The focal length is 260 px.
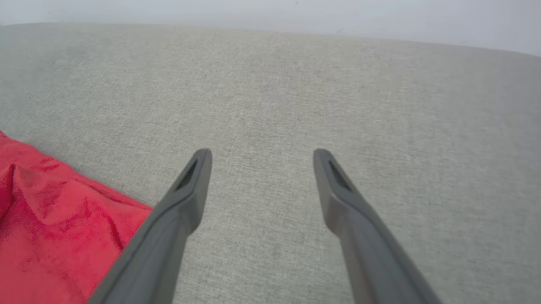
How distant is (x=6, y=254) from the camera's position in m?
0.167

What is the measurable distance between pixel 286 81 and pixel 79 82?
25.9 centimetres

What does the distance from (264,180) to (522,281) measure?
0.620 feet

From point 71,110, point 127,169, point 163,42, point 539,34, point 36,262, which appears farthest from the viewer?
point 539,34

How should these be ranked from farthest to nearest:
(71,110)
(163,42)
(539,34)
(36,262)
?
1. (539,34)
2. (163,42)
3. (71,110)
4. (36,262)

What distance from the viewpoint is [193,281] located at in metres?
0.174

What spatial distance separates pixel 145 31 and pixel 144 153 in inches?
10.48

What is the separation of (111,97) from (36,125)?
8.5cm

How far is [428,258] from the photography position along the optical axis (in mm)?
179

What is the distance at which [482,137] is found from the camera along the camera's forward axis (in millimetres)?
235

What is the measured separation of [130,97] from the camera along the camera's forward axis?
27.9 cm

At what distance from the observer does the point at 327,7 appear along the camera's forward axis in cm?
48.0

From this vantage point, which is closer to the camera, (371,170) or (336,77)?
(371,170)

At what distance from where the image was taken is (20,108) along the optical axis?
0.281 m

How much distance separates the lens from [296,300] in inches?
6.58

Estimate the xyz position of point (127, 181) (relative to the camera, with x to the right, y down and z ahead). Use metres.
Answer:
(-0.125, 0.026, 0.216)

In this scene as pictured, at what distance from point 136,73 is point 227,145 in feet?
0.570

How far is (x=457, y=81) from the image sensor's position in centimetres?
28.2

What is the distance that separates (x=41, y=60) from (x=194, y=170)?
16.81 inches

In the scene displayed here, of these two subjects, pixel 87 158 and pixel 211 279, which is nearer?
pixel 211 279

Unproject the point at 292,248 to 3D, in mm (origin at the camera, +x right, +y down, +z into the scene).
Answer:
(15, 68, 183)

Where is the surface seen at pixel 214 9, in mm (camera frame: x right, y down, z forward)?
(-120, -309, 529)
